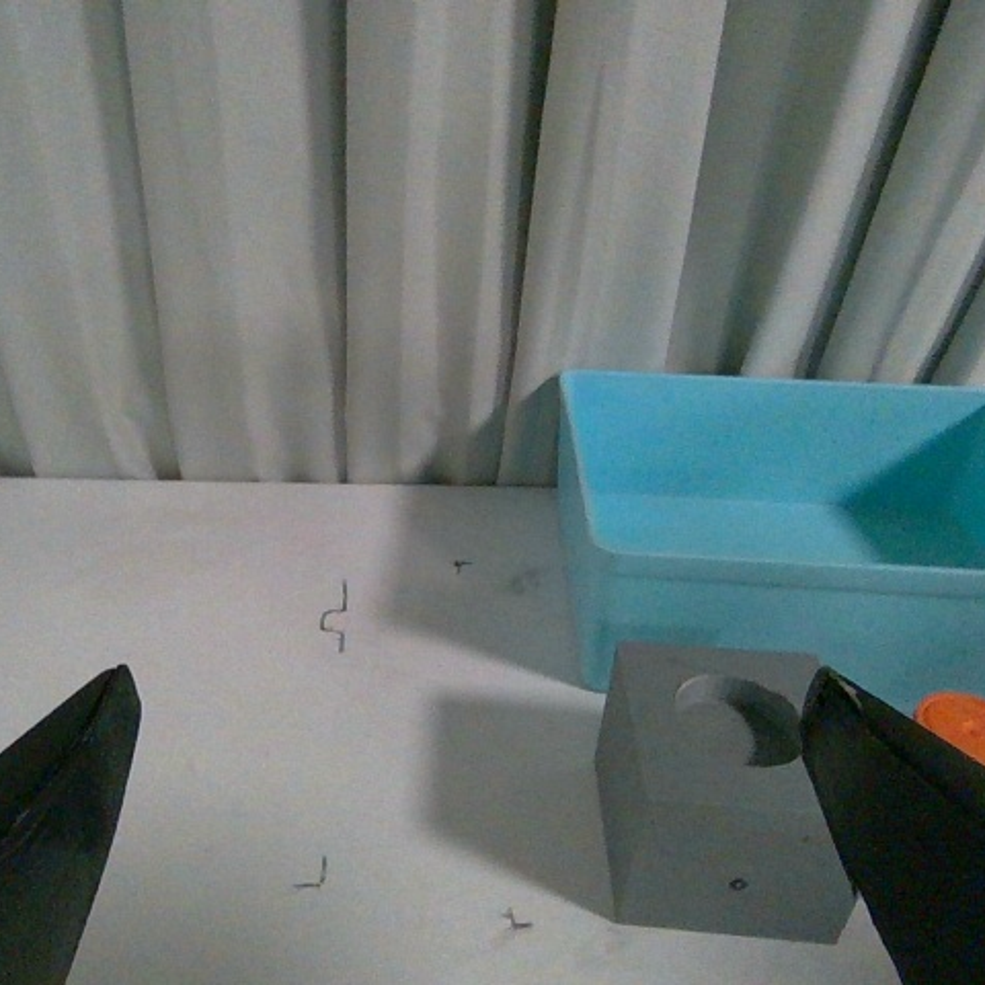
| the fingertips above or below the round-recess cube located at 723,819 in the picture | above |
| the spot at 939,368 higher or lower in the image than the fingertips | higher |
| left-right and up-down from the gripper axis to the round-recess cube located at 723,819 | right 120 mm, down 184 mm |
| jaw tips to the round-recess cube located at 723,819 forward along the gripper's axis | 127 mm |
